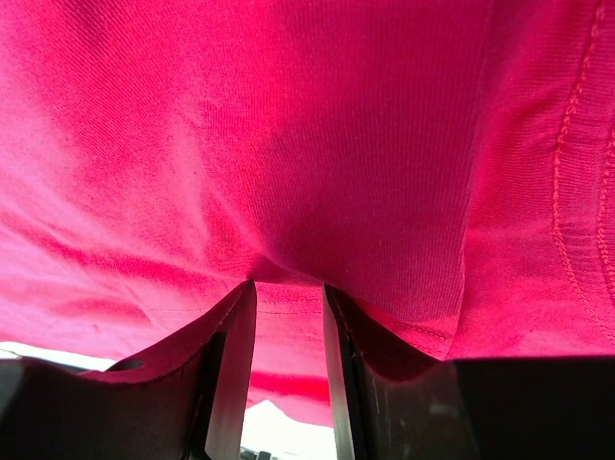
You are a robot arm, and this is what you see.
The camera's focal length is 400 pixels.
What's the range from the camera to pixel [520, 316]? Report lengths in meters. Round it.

0.13 m

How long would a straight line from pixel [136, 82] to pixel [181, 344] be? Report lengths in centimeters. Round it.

6 cm

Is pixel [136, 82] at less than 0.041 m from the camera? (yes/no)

no

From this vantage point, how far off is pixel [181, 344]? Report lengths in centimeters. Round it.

9 cm

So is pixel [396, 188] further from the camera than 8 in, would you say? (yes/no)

no

